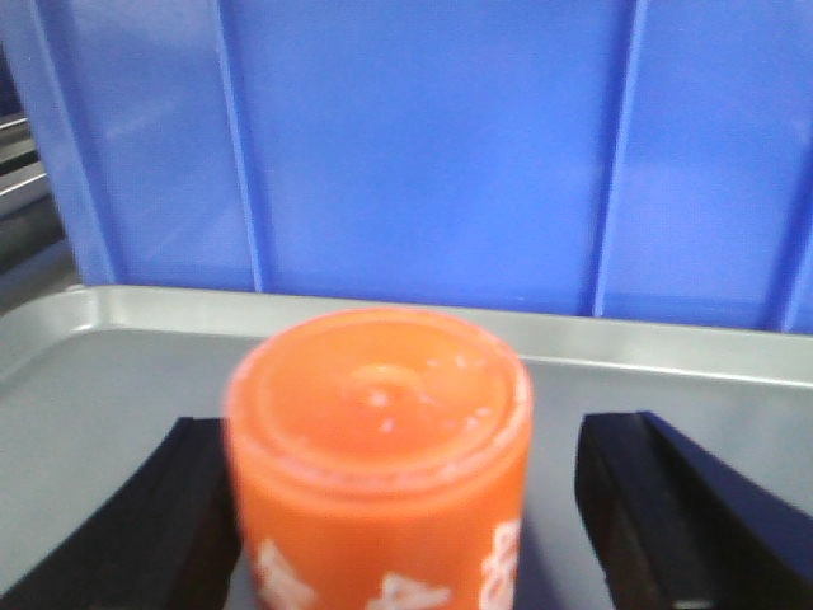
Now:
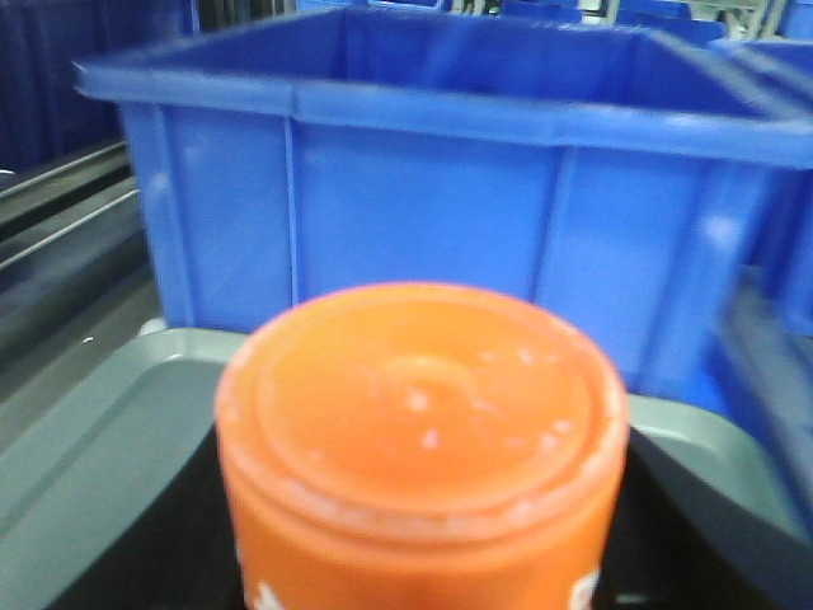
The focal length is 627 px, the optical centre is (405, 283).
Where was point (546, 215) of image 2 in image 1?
[624, 45]
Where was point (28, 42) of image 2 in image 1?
out of view
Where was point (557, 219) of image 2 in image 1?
[640, 48]
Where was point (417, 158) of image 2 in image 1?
out of view
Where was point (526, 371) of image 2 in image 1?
moved
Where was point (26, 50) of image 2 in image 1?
out of view
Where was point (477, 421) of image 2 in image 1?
moved
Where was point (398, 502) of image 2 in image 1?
moved
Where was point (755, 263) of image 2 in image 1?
out of view
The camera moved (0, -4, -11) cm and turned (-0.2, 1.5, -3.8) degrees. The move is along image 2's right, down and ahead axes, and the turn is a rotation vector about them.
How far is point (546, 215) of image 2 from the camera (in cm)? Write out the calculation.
Same point in image 1: (624, 45)
Lens distortion: small
Without the rotation = (624, 45) rotated by (0.2, -1.5, 3.8) degrees = (621, 59)
Shift in y = 59 − 215 = -156 px
Pixels from centre = 59 − 283 = -224 px
Depth = (focal length × move down − pixels from centre × move ahead) ÷ shift = (627 × (-4) − (-224) × (-11)) ÷ (-156) = (-2508 − 2464) ÷ (-156) = -4972 ÷ (-156) = 31.9 cm
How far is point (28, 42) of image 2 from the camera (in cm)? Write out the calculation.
Same point in image 1: out of view, so can't triangulate
Depth ≈ 61.9 cm
